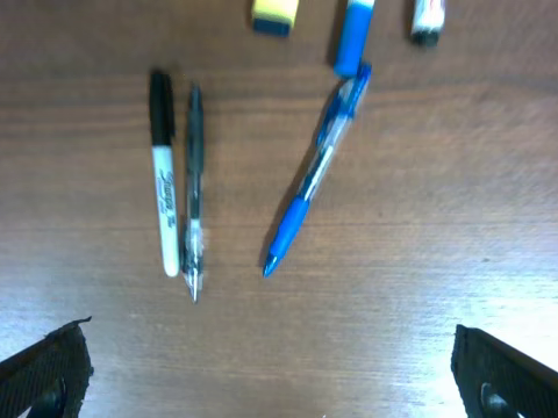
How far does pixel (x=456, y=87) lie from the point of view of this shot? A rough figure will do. 22 centimeters
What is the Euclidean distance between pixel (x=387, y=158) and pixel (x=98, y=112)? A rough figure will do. 20 centimeters
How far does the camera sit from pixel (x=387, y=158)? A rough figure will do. 23 centimeters
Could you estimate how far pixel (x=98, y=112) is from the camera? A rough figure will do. 26 centimeters
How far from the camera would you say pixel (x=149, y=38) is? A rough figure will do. 25 centimeters
